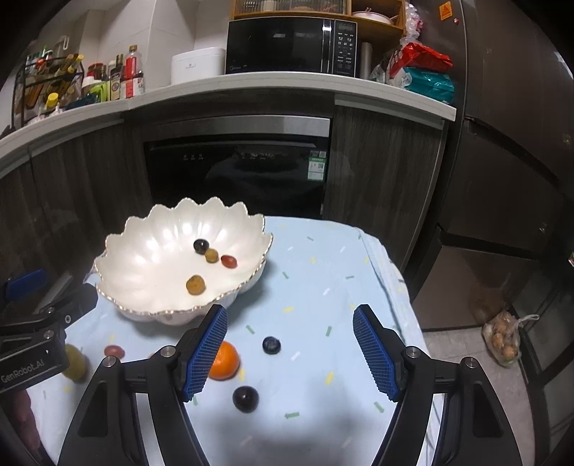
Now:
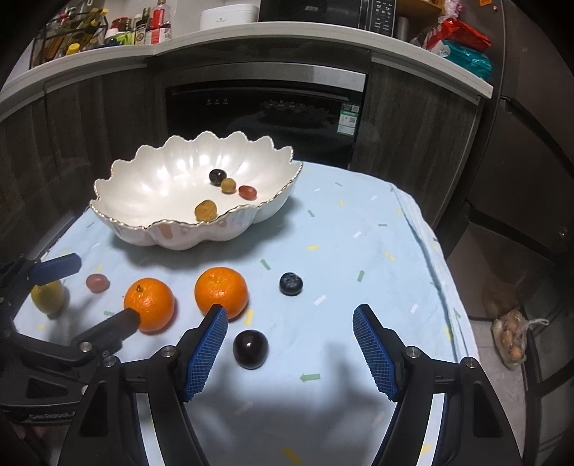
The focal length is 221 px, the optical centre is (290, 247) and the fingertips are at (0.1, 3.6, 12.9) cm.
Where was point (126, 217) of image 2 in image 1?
[127, 292]
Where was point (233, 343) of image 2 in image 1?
[232, 396]
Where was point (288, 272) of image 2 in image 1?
[268, 336]
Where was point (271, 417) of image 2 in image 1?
[266, 445]
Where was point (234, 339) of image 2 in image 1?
[232, 393]
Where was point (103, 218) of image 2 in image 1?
[110, 301]
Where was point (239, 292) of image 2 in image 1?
[232, 358]
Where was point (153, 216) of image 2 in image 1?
[151, 290]
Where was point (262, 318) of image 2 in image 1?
[251, 375]
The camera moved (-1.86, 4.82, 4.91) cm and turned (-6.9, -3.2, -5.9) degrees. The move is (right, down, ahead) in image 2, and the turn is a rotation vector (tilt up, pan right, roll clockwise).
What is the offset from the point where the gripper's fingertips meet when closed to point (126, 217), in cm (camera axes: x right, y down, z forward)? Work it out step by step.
Same point in image 1: (127, 292)
Lens distortion: too large to triangulate
Depth ≈ 22.5 cm
Right of the camera ≈ -21.1 cm
Down from the camera ≈ -3.9 cm
From the fingertips = (right, down, depth) - fingertips = (-21.1, -3.9, 22.5) - (0.1, 3.6, 12.9) = (-21.2, -7.5, 9.6) cm
Would the fingertips close on that exact spot? no
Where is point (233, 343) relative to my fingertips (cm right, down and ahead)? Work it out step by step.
Same point in image 1: (232, 396)
Lens distortion: too large to triangulate
Depth ≈ 14.3 cm
Right of the camera ≈ -4.0 cm
Down from the camera ≈ 6.9 cm
From the fingertips = (right, down, depth) - fingertips = (-4.0, 6.9, 14.3) - (0.1, 3.6, 12.9) = (-4.1, 3.3, 1.4) cm
Would the fingertips close on that exact spot? no
